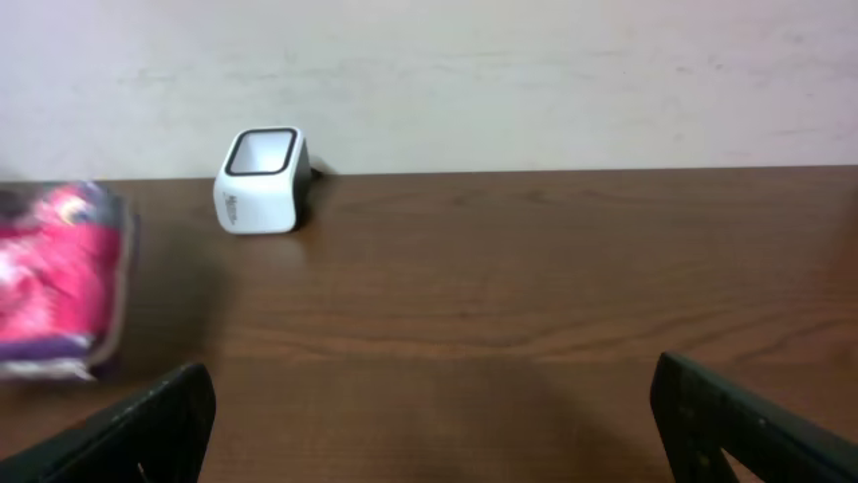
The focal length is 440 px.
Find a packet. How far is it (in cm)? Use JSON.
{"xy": [60, 281], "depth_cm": 25.9}
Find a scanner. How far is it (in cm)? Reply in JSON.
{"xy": [262, 181], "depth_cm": 45.1}
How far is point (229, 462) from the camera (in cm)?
25.6
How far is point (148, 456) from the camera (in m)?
0.071
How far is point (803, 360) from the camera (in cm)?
29.8
